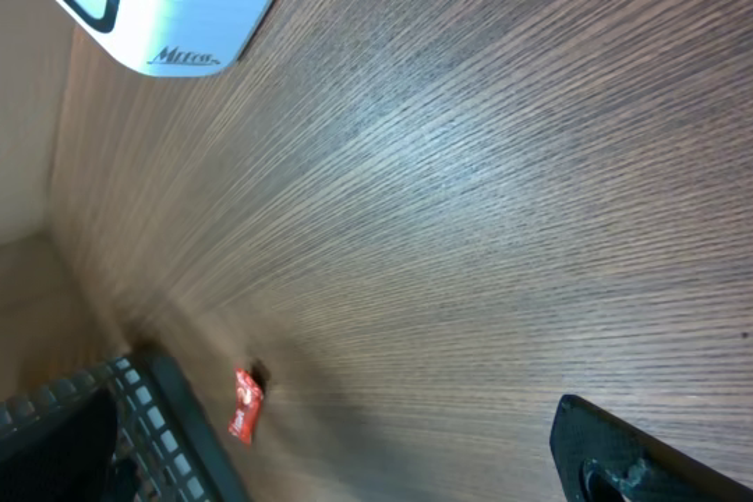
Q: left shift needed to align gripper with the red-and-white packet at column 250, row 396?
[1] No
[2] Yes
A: [2]
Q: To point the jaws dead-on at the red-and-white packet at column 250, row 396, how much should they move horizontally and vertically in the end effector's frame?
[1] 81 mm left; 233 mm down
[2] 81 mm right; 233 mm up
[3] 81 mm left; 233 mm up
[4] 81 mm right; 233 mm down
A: [1]
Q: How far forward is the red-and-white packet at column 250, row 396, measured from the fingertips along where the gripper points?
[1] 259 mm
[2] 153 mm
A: [1]
